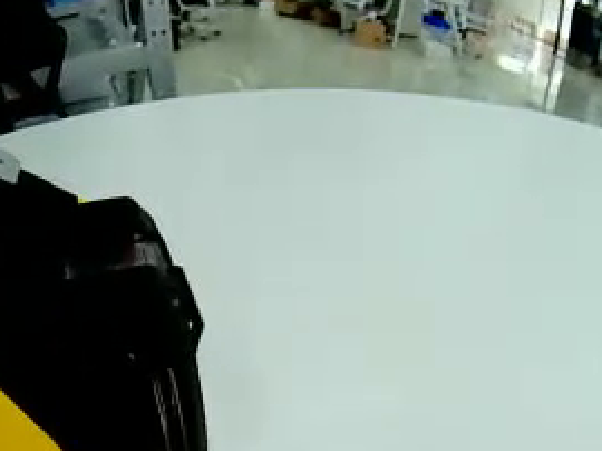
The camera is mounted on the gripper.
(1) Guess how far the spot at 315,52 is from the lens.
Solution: 3.71 metres.
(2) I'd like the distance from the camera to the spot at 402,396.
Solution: 0.17 metres.
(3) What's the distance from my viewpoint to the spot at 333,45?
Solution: 3.98 metres.
